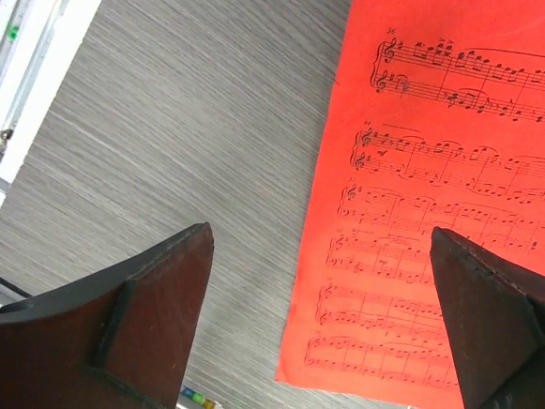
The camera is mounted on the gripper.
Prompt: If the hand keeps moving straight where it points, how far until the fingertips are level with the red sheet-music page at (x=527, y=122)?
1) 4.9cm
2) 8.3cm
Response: 2

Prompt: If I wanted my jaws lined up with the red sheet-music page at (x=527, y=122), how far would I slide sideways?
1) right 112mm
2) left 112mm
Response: 1

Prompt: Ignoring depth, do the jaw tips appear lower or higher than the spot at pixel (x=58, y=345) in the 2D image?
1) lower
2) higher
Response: 2

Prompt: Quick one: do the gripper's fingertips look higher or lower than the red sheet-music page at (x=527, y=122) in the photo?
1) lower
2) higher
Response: 1

